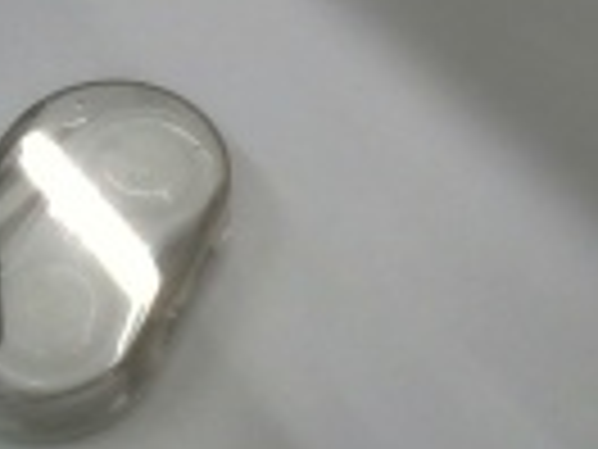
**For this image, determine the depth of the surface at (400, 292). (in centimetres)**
17.8

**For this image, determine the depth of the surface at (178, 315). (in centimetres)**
15.8

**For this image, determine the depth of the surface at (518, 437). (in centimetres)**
16.6

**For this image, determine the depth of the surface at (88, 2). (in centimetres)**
20.9

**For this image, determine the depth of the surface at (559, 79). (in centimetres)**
21.1

